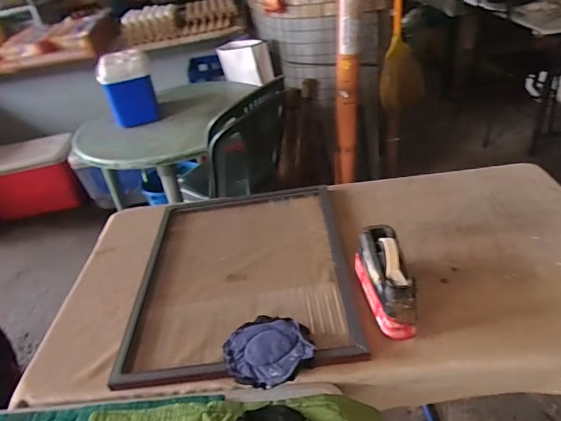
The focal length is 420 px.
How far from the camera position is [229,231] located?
1.12m

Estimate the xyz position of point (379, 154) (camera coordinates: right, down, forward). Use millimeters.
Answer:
(555, -317, 2377)

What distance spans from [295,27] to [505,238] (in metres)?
1.56

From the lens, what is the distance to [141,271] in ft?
3.32

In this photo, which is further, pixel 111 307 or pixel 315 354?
pixel 111 307

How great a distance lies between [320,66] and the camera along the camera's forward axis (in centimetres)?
217.8

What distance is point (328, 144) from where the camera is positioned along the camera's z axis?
2.20 metres

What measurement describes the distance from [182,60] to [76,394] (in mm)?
2289

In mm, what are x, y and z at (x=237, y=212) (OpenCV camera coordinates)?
(-123, 6, 1204)

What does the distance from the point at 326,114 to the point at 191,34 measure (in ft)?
3.43

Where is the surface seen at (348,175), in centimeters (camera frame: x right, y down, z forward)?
(36.4, -18.8, 225.6)

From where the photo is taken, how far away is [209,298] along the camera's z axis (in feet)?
2.97

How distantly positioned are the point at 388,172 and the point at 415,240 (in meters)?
1.55

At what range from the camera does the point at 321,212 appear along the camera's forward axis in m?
1.15

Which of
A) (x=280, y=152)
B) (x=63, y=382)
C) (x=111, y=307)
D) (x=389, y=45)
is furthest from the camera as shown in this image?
(x=280, y=152)

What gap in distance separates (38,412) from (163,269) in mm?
374

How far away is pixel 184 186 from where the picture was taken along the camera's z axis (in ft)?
6.49

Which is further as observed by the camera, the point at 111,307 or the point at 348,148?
the point at 348,148

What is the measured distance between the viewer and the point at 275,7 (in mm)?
2081

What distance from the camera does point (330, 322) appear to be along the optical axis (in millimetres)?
815

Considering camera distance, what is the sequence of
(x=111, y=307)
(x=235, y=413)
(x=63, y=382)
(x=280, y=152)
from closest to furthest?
(x=235, y=413) → (x=63, y=382) → (x=111, y=307) → (x=280, y=152)

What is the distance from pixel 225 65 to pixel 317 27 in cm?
62.2
